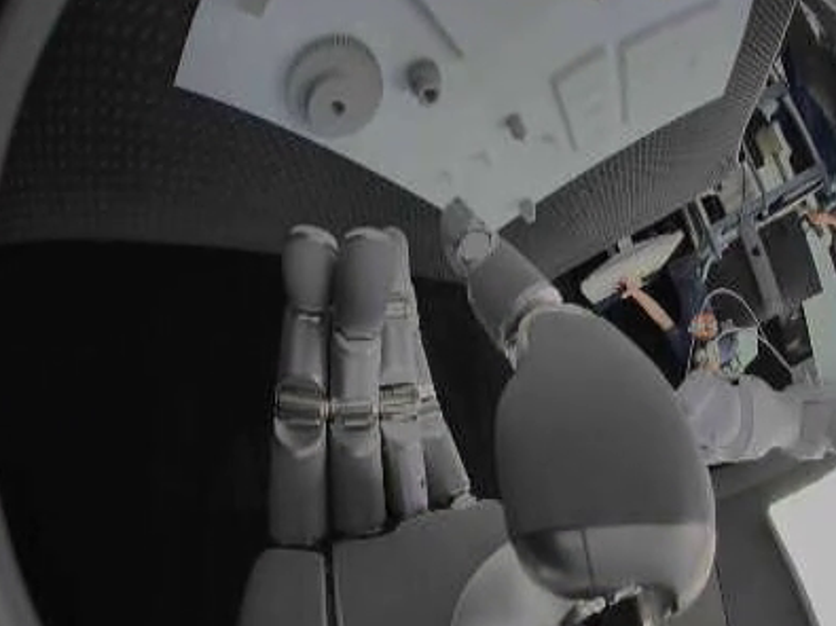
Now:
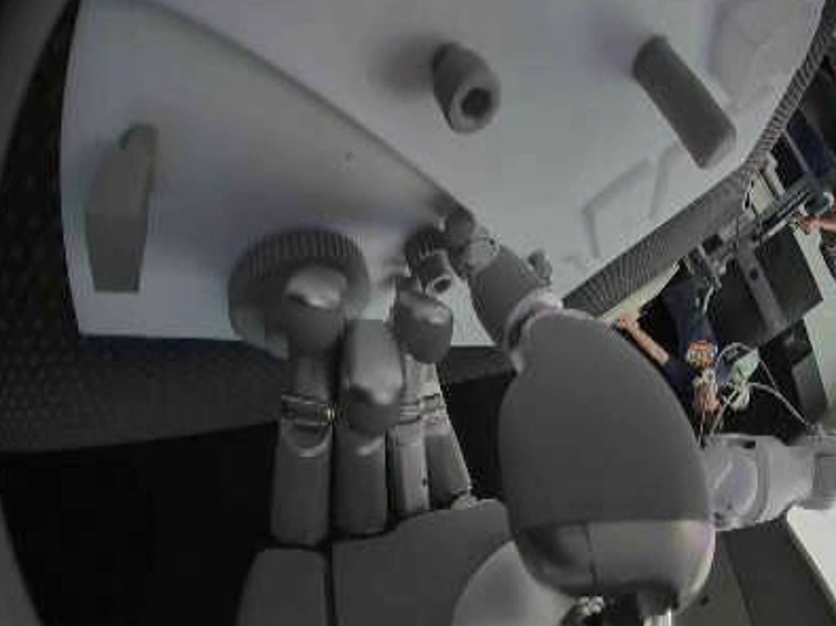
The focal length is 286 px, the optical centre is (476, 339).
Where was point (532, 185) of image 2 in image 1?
[496, 34]
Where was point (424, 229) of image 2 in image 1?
[421, 60]
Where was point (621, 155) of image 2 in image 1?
[576, 35]
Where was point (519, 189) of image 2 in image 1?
[487, 34]
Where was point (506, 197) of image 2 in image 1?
[477, 38]
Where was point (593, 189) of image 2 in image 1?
[556, 63]
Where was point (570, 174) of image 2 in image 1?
[531, 40]
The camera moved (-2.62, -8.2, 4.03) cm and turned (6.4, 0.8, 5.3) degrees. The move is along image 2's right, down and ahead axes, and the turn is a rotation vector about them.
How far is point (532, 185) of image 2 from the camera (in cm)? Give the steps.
In image 1: (496, 34)
Lens distortion: too large to triangulate
Depth by eye ≈ 11.3 cm
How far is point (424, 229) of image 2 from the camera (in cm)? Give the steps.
In image 1: (421, 60)
Lens distortion: too large to triangulate
Depth by eye ≈ 12.0 cm
